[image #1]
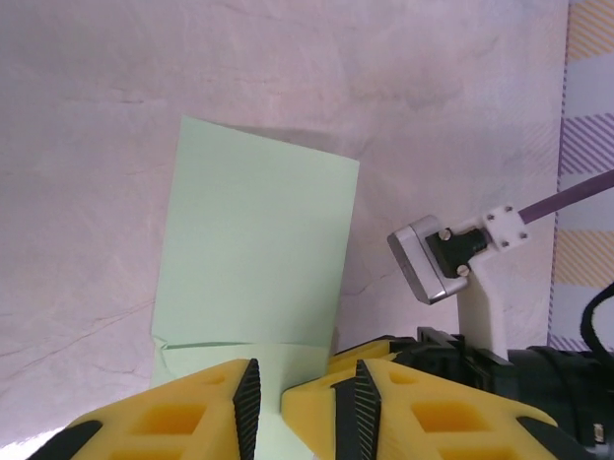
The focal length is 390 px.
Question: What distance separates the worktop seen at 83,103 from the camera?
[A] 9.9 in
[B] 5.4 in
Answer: [B] 5.4 in

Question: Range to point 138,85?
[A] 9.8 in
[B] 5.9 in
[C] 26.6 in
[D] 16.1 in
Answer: [B] 5.9 in

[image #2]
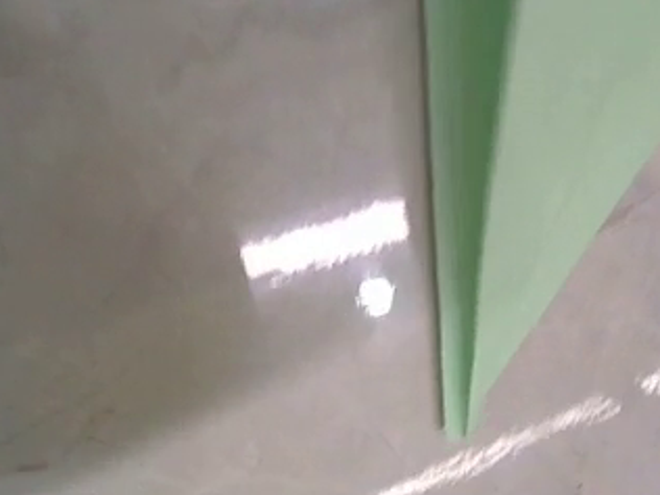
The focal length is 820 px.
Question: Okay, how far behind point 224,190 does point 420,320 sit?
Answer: 0.8 in

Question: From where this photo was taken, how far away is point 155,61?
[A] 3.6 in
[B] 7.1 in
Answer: [A] 3.6 in

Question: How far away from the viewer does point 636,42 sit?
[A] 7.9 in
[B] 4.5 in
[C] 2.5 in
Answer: [B] 4.5 in

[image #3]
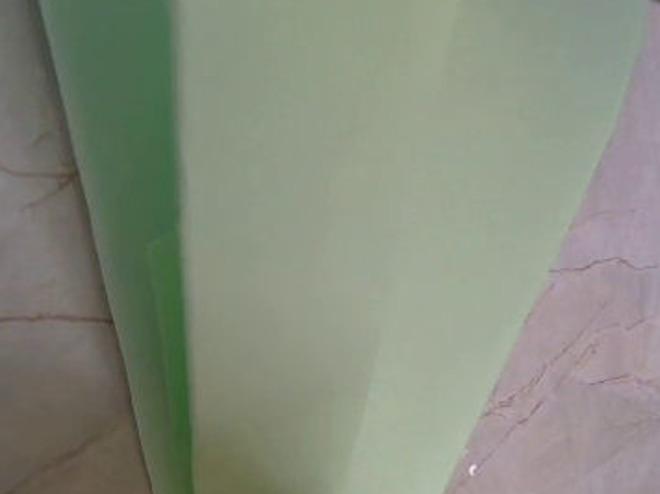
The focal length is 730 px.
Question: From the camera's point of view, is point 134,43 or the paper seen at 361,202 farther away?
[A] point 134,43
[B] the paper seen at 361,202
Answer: [B] the paper seen at 361,202

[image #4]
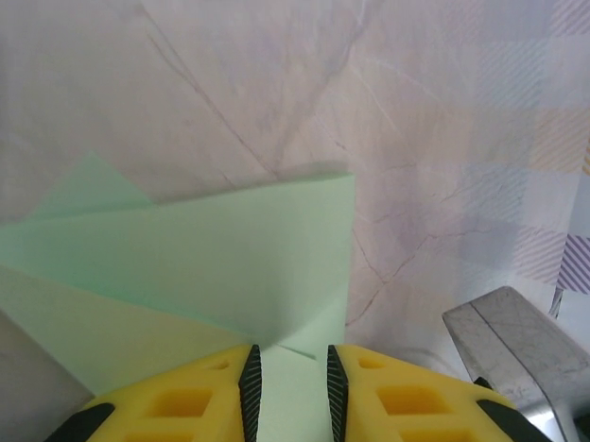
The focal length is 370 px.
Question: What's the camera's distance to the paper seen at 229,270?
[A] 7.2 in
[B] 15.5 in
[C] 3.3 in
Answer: [C] 3.3 in

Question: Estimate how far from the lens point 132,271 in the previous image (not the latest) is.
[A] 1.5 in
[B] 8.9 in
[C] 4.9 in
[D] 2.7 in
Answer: [D] 2.7 in

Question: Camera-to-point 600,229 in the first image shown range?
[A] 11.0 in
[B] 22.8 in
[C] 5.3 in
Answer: [B] 22.8 in

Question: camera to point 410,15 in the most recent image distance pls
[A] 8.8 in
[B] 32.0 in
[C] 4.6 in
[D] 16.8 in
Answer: [C] 4.6 in

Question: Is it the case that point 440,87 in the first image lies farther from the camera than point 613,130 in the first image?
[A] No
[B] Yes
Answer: [A] No

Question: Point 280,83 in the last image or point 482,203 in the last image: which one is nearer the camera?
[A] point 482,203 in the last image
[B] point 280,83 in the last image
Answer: [B] point 280,83 in the last image

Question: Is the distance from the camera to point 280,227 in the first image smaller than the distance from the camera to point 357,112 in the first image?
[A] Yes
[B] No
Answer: [A] Yes

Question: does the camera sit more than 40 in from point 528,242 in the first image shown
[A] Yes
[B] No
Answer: [B] No

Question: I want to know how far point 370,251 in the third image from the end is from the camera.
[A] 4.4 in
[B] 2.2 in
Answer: [A] 4.4 in

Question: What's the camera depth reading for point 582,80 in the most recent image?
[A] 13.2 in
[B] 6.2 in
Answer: [A] 13.2 in

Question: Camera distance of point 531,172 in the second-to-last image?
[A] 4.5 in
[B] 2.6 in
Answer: [A] 4.5 in

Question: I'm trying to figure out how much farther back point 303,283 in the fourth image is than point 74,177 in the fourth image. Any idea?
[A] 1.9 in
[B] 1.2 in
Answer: [A] 1.9 in

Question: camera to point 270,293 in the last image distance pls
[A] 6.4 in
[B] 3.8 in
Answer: [B] 3.8 in

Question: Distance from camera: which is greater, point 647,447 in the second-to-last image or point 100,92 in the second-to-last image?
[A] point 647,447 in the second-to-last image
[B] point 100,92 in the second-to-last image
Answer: [A] point 647,447 in the second-to-last image

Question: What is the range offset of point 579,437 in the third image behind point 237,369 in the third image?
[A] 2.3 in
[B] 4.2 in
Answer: [A] 2.3 in

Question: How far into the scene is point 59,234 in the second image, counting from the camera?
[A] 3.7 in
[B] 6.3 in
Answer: [A] 3.7 in

